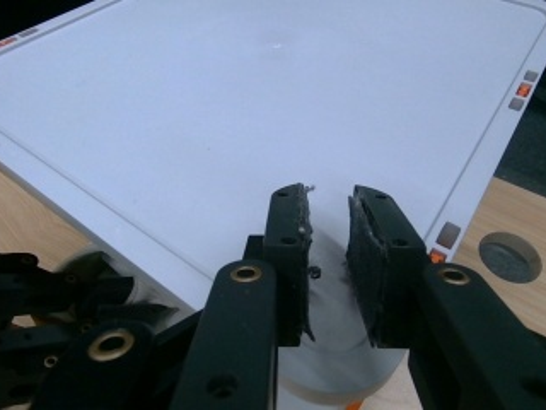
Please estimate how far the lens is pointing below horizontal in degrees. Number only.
51
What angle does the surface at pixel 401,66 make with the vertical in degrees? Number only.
87
